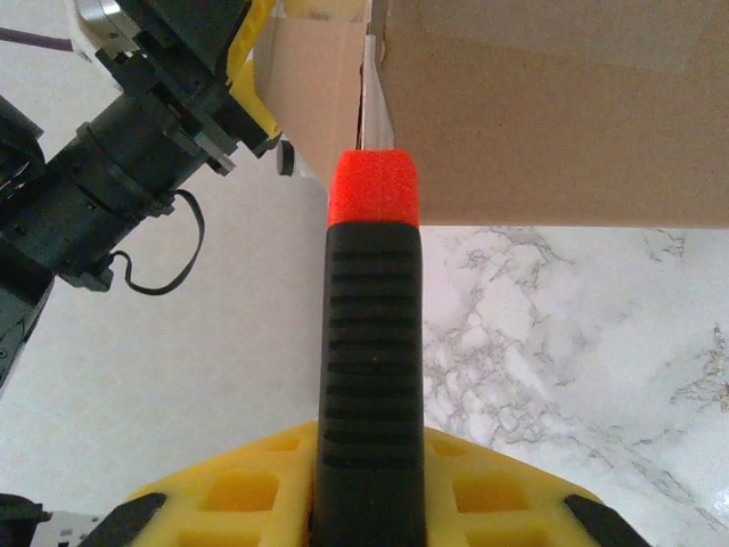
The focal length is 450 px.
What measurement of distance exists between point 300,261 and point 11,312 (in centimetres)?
54.2

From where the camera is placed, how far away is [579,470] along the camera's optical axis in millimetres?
253

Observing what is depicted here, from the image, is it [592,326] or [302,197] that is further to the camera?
[302,197]

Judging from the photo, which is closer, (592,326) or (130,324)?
(592,326)

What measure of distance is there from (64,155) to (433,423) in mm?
349

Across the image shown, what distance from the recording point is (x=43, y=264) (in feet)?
0.828

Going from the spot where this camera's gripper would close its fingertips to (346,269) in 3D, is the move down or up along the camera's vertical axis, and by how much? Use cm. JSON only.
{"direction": "up", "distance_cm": 3.7}

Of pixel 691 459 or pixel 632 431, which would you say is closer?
pixel 691 459

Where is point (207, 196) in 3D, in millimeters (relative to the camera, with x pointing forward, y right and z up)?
(727, -254, 131)

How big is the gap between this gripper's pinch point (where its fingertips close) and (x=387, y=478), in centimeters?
3.7

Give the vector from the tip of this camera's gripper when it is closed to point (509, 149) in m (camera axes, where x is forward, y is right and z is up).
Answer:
(0.024, 0.038, 0.069)

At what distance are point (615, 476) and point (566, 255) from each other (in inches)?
4.74

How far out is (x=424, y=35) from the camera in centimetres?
10.6

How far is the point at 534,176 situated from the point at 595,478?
0.199 meters

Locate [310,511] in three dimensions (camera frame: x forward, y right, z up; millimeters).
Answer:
(62, -7, -32)

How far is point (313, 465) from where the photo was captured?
71 mm

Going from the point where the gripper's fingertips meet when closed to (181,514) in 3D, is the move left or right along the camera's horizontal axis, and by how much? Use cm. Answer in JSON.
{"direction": "left", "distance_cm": 2.5}

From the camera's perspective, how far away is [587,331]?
0.809ft

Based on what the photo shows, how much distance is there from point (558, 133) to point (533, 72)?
0.057 ft

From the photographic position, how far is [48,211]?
24.5 centimetres

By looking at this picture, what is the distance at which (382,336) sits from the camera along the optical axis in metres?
0.064

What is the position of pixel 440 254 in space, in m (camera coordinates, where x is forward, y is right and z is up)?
(0.396, 0.067, 0.020)

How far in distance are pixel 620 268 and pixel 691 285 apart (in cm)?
3.6

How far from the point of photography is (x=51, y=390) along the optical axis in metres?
0.647

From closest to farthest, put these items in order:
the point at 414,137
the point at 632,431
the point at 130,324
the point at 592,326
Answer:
1. the point at 414,137
2. the point at 632,431
3. the point at 592,326
4. the point at 130,324

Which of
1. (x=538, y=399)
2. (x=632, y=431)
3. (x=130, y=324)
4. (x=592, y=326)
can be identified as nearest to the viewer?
(x=632, y=431)

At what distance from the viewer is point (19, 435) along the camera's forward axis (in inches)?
24.93
